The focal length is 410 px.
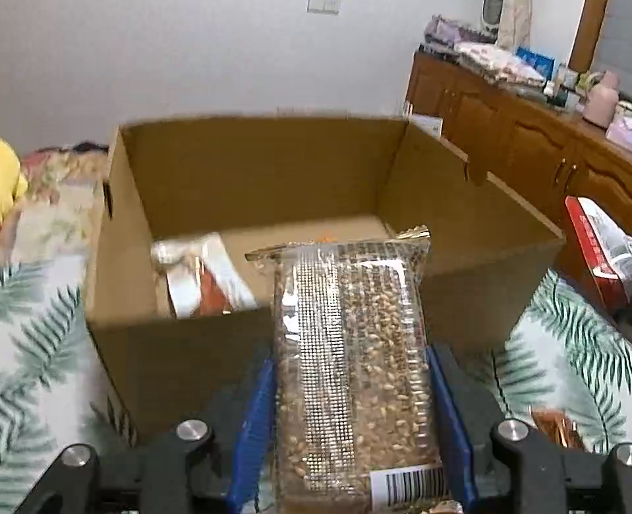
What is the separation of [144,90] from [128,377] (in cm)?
189.0

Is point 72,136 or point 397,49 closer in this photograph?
point 72,136

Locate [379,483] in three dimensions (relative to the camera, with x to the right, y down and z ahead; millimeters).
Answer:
(15, 56, 88)

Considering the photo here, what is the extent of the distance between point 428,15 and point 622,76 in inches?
44.14

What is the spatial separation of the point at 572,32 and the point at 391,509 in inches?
85.11

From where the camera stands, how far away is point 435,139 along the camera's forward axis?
38.4 cm

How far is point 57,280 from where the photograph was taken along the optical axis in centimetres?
33.1

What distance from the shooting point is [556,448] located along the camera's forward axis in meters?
0.066

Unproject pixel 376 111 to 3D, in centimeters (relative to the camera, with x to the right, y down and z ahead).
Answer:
(34.4, -85.2, 224.4)

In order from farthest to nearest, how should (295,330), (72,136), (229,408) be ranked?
(72,136)
(295,330)
(229,408)

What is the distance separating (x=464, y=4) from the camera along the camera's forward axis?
1.929 meters

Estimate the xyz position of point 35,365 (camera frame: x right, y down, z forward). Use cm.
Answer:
(-22.3, 8.5, 25.5)

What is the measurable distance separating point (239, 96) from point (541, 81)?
1.477 meters

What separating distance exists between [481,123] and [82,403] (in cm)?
187.4

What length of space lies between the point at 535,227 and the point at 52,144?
6.872 feet

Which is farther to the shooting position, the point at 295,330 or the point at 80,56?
the point at 80,56

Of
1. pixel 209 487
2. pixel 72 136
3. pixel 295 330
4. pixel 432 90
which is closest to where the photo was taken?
pixel 209 487

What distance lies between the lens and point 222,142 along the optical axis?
365 millimetres

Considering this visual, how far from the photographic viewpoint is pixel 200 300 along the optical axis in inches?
12.52

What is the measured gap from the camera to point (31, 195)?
85.4 centimetres

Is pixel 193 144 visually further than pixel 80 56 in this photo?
No

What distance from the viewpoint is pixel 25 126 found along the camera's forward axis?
1.528m

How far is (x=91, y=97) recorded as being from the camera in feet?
5.260
